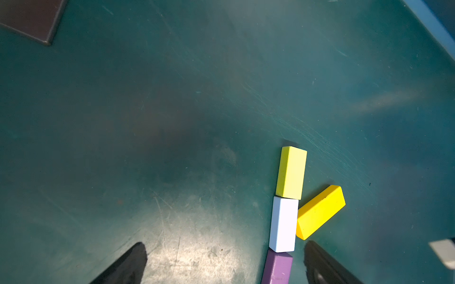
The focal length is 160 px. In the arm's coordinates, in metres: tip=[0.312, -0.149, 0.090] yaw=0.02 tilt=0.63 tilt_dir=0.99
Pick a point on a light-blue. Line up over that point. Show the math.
Light-blue: at (283, 224)
Where the gripper would land: (196, 205)
Error right in the picture ≈ 0.101 m
Error up in the picture ≈ -0.028 m
Picture right, in the arm's axes = (cos(yaw), sin(yaw)) = (cos(0.02), sin(0.02)) = (1.000, 0.020)
Picture up, in the arm's axes = (-sin(yaw), cos(yaw)) = (-0.020, 1.000)
Move = error right · picture right + error up · picture up = 0.101 · (1.000, 0.020) + (-0.028) · (-0.020, 1.000) = (0.102, -0.026) m
Goal = tip + move = (0.312, -0.149) + (0.102, -0.026) = (0.414, -0.175) m
Length of the move = √(0.102² + (-0.026)²) = 0.105 m
Lined up before the move (within 0.02 m)? 0.105 ≥ 0.02, so no
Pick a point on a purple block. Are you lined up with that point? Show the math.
Purple block: at (276, 268)
Where the gripper would land: (196, 205)
Error right in the picture ≈ 0.091 m
Error up in the picture ≈ -0.074 m
Picture right, in the arm's axes = (cos(yaw), sin(yaw)) = (cos(0.02), sin(0.02)) = (1.000, 0.020)
Picture up, in the arm's axes = (-sin(yaw), cos(yaw)) = (-0.020, 1.000)
Move = error right · picture right + error up · picture up = 0.091 · (1.000, 0.020) + (-0.074) · (-0.020, 1.000) = (0.092, -0.072) m
Goal = tip + move = (0.312, -0.149) + (0.092, -0.072) = (0.404, -0.221) m
Length of the move = √(0.092² + (-0.072)²) = 0.117 m
Lined up (within 0.02 m)? 0.117 ≥ 0.02, so no
